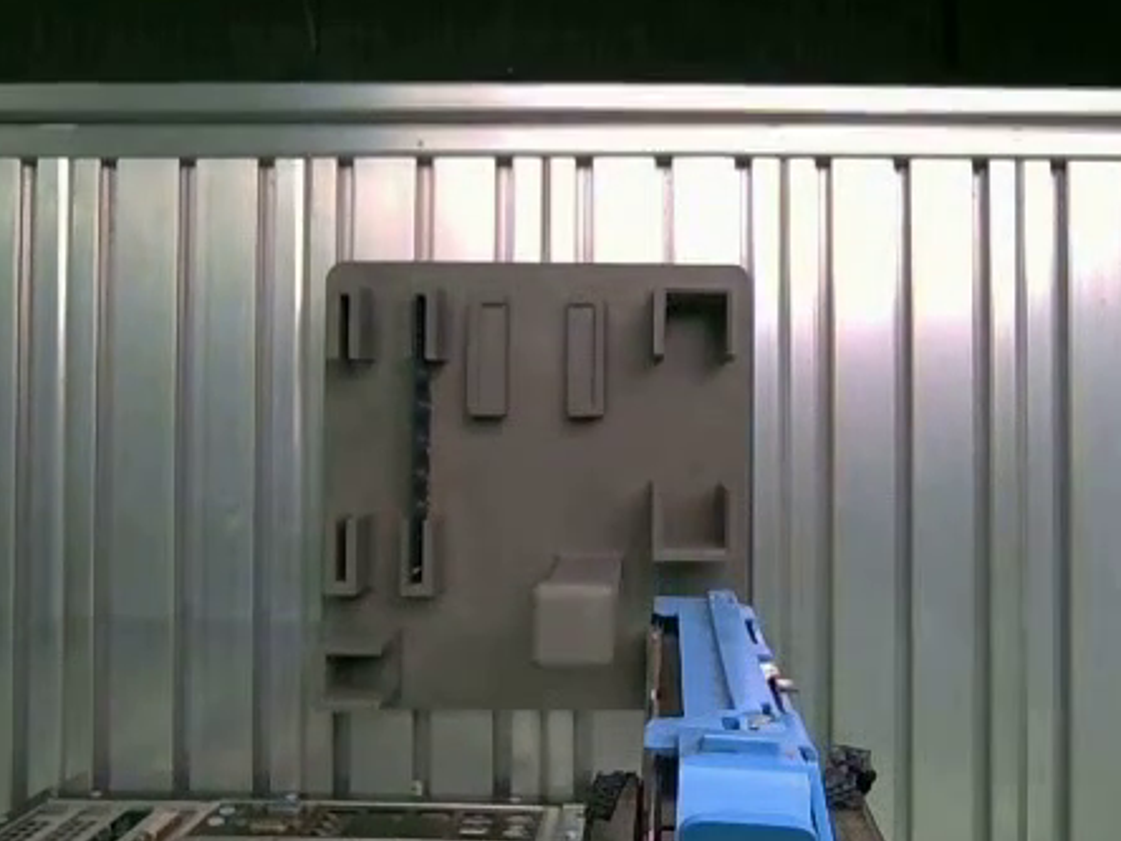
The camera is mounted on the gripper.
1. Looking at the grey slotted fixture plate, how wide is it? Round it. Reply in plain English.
The grey slotted fixture plate is roughly 0.21 meters across.
